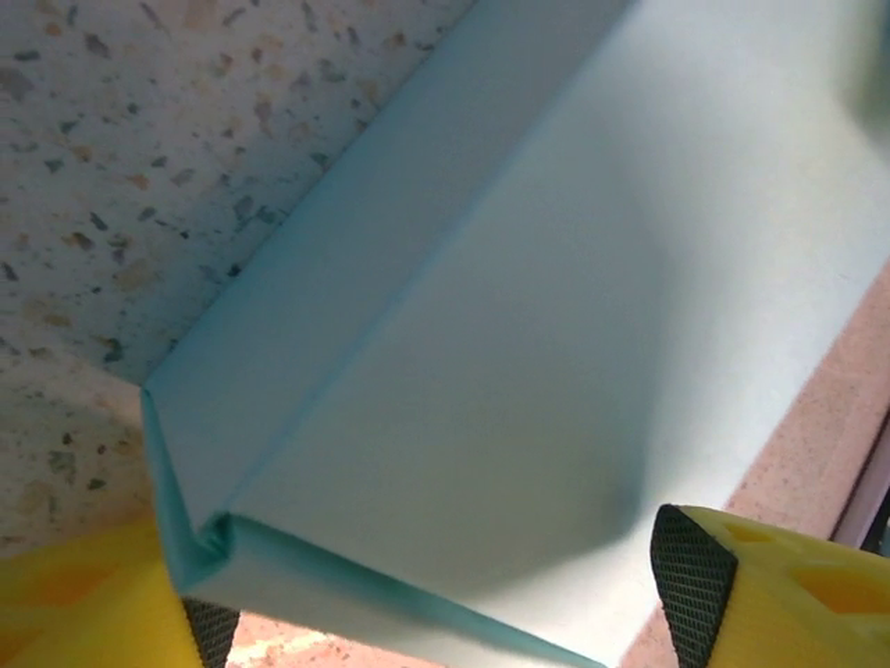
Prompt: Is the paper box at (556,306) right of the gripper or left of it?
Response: right

